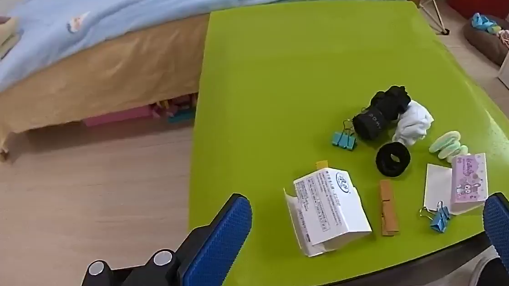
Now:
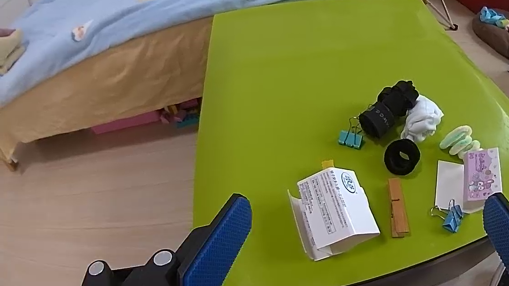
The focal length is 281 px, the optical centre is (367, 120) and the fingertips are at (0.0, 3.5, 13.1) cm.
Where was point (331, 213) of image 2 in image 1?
[326, 211]
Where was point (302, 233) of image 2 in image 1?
[297, 230]
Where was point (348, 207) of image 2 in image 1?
[342, 206]
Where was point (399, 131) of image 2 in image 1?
[390, 134]
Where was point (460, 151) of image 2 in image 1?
[449, 155]
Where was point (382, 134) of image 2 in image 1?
[374, 137]
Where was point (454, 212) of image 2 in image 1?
[442, 213]
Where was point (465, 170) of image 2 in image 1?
[453, 174]
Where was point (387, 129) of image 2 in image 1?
[379, 132]
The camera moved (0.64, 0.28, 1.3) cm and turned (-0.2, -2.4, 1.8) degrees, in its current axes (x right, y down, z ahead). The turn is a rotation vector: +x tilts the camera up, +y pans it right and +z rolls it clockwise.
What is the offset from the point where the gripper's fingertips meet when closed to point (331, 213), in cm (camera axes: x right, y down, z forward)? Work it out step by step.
Same point in image 1: (326, 211)
Lens distortion: too large to triangulate
Estimated depth ≈ 21.4 cm
Right of the camera ≈ -2.9 cm
Down from the camera ≈ 7.4 cm
Offset = (right, down, depth) - fingertips = (-2.9, 7.4, 21.4) - (0.0, 3.5, 13.1) = (-2.9, 3.9, 8.3) cm
Would closing now pinch that exact spot? no
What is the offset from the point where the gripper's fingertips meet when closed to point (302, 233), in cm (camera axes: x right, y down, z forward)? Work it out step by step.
Same point in image 1: (297, 230)
Lens distortion: large, but it mostly cancels out here
Corrected for the turn = (297, 230) rotated by (0.2, 2.4, -1.8) degrees = (313, 230)
Shift in x = 313 - 302 = 11 px
Pixels from centre = 313 - 367 = -54 px
Depth = (focal length · move right - pixels from centre · move ahead) / shift = (281 · 0.64 - (-54) · 1.3) / 11 = (179.84 - (-70.2)) / 11 = 250.04 / 11 = 22.7 cm
Right of the camera ≈ -5.7 cm
Down from the camera ≈ 9.9 cm
Offset = (right, down, depth) - fingertips = (-5.7, 9.9, 22.7) - (0.0, 3.5, 13.1) = (-5.7, 6.4, 9.6) cm
Would closing now pinch that exact spot? no
